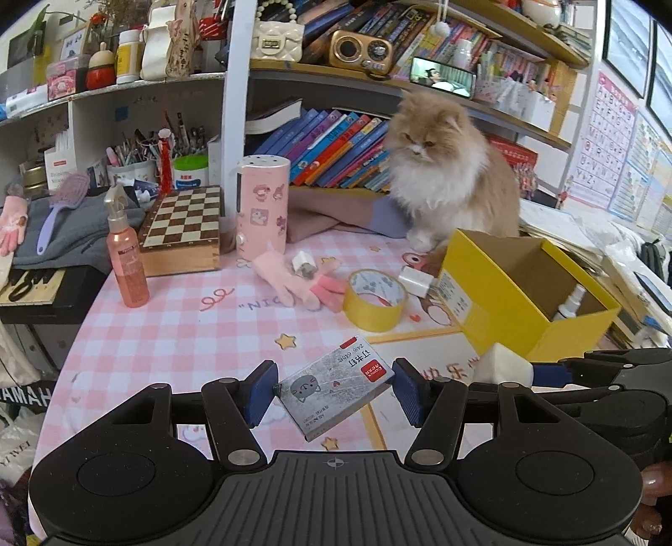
> How much distance separates the camera from the table at (177,336)?
Maybe 13.9 inches.
> What's the depth of the spot at (324,235) in this frame?
Around 24.4 inches.
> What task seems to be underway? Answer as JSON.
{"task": "moving a small white package with a gripper, perhaps to pack it in the yellow box"}
> Depth to the spot at (582,230), please.
Roughly 26.3 inches.
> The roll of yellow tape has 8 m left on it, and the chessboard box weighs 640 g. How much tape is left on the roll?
There is 8 m of tape left on the roll.
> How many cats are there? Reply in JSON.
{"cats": 1}
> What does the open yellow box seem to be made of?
Cardboard
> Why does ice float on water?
Ice floats because it is less dense than liquid water.
> Kindly provide the distance between the spot at (371,471) and the table at (177,336).
They're about 14.3 inches apart.
